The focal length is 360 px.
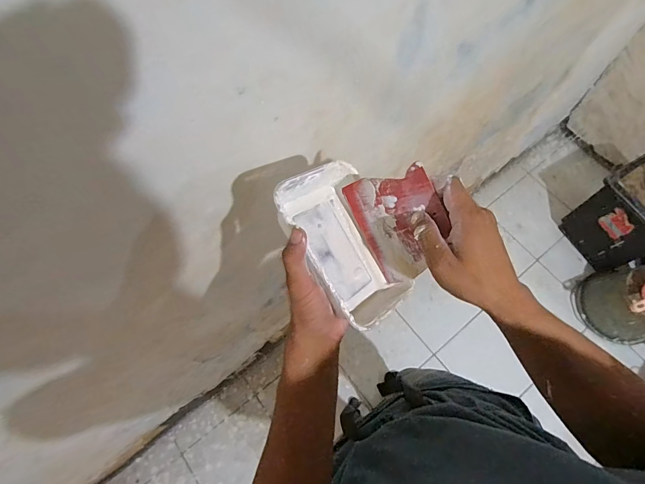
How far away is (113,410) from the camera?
863mm

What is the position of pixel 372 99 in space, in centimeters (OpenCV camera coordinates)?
(7.1, -20.2, 51.2)

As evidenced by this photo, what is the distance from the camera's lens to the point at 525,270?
1.364 metres

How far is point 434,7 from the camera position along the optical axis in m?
0.439

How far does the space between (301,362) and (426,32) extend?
430 millimetres

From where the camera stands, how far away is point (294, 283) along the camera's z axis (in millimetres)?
342

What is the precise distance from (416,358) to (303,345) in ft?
3.476

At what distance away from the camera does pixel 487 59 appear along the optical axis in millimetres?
657

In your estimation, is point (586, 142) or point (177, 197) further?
point (586, 142)

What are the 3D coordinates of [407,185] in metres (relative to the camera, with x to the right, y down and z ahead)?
(0.085, -0.056, 0.355)

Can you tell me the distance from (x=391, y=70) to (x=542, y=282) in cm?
120.6

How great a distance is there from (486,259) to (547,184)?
145.0 cm

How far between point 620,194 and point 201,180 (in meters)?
1.282

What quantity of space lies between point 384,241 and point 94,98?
290 millimetres

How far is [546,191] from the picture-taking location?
4.870 feet

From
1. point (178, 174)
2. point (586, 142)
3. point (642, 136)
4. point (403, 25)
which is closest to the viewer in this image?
point (178, 174)

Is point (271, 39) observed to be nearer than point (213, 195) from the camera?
Yes

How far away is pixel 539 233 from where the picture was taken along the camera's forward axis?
4.667 ft

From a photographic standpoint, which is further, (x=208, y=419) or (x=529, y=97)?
(x=208, y=419)

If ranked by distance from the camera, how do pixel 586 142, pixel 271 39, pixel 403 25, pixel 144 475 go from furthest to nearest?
1. pixel 586 142
2. pixel 144 475
3. pixel 403 25
4. pixel 271 39

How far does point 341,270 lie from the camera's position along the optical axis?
404 millimetres

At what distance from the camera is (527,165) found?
1525mm

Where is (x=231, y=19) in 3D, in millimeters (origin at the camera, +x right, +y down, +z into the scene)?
(-74, -183, 304)
